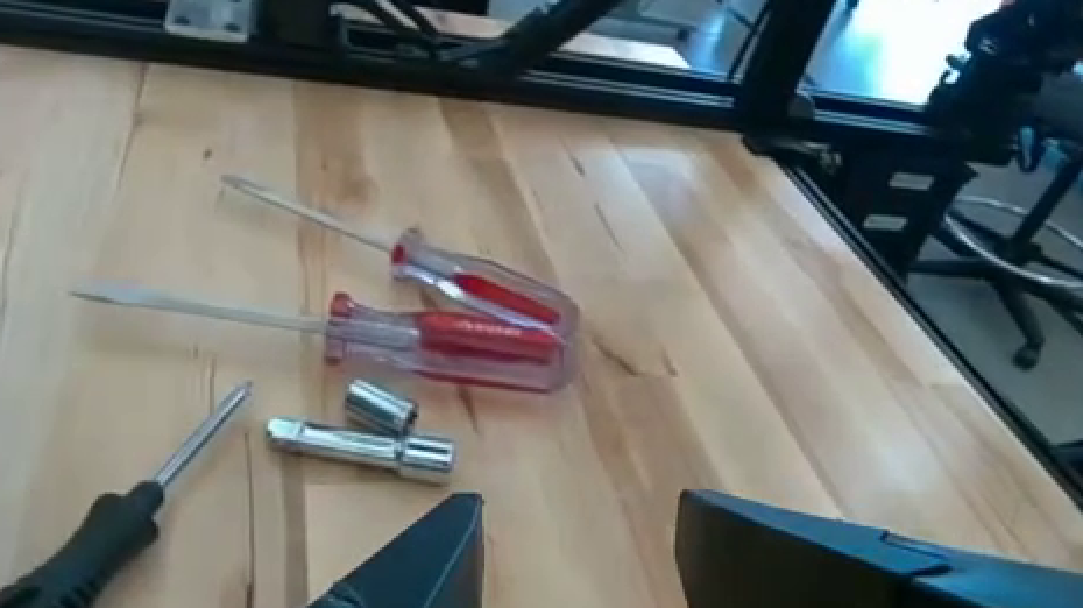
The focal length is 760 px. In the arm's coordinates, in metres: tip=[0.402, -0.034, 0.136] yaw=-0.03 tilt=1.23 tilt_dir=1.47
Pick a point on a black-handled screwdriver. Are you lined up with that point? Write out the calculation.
Black-handled screwdriver: at (57, 578)
Where the gripper would land if it went straight down: below the image
Error right in the image ≈ -0.122 m
Error up in the image ≈ 0.056 m
Image right, in the arm's axes = (cos(yaw), sin(yaw)) = (cos(-0.03), sin(-0.03)) = (1.000, -0.030)
Image up, in the arm's axes = (-sin(yaw), cos(yaw)) = (0.030, 1.000)
Move = error right × image right + error up × image up = -0.122 × (1.000, -0.030) + 0.056 × (0.030, 1.000) = (-0.120, 0.060) m
Target = tip + move = (0.402, -0.034) + (-0.120, 0.060) = (0.282, 0.026) m
Distance to move = √((-0.120)² + 0.060²) = 0.134 m
Lined up (within 0.02 m)? 0.134 ≥ 0.02, so no
